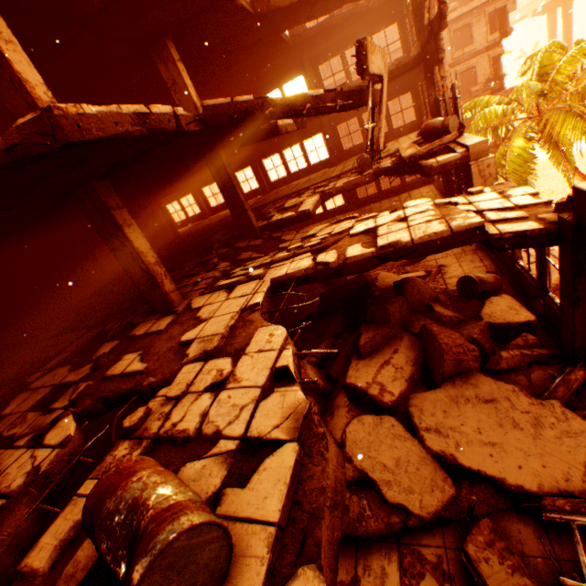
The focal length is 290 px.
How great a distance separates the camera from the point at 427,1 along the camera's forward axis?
9773mm

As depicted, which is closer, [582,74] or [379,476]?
[379,476]

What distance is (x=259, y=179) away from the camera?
746 inches

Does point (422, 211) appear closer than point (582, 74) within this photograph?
Yes

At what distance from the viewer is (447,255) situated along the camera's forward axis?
9562 mm

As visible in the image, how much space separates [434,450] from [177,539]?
12.5ft

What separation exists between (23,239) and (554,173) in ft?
133

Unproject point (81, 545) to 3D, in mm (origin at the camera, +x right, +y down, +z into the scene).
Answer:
(-1680, 1999, 2322)

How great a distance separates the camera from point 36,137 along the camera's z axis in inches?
111

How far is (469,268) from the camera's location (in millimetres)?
8430

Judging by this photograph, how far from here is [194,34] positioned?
28.0 feet

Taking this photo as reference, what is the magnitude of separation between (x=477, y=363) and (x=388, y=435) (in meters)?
1.96

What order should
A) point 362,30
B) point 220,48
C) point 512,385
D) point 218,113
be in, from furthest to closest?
point 362,30 → point 220,48 → point 218,113 → point 512,385

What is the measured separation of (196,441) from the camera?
2.79 m

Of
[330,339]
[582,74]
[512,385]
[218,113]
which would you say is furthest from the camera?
[582,74]

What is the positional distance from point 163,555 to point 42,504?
8.97 feet

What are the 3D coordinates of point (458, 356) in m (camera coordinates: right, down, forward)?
(2.68, 1.03, 4.75)

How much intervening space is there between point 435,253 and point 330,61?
39.2m

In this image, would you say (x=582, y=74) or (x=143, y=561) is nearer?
(x=143, y=561)

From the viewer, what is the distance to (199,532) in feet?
5.13

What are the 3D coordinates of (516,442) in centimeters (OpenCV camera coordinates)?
(302, 202, 396)

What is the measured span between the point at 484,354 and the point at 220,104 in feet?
20.5

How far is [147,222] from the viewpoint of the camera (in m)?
16.0
